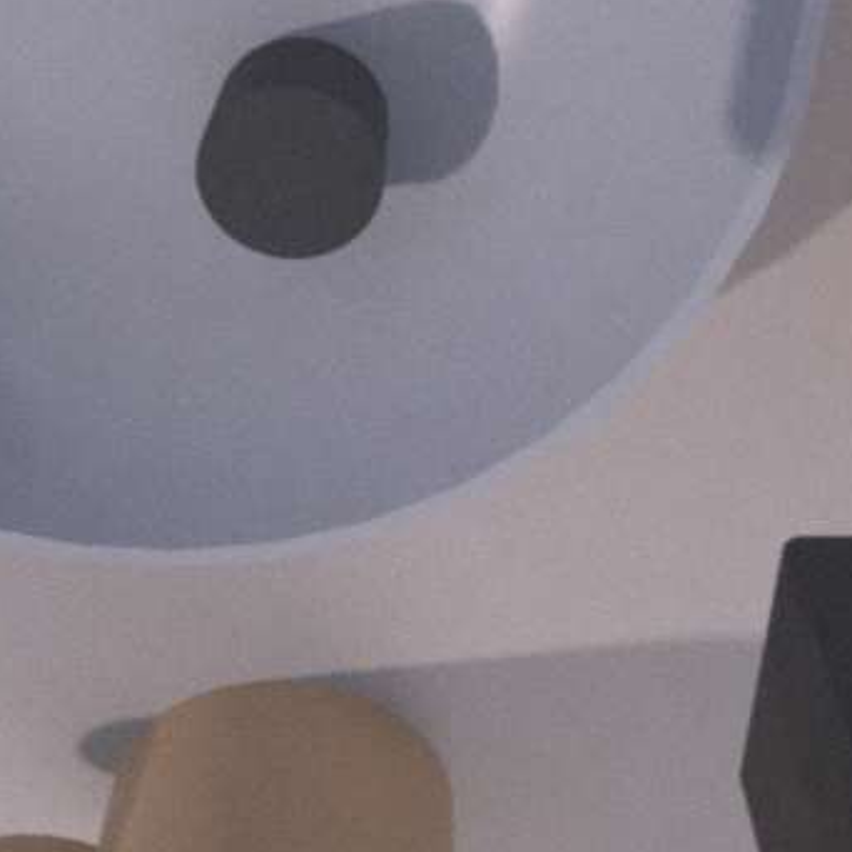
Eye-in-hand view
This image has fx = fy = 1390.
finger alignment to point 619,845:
46 mm to the right; 169 mm down.
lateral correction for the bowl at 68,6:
Left.
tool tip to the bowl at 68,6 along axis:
119 mm.
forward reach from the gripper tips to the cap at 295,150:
95 mm.
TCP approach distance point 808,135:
120 mm.
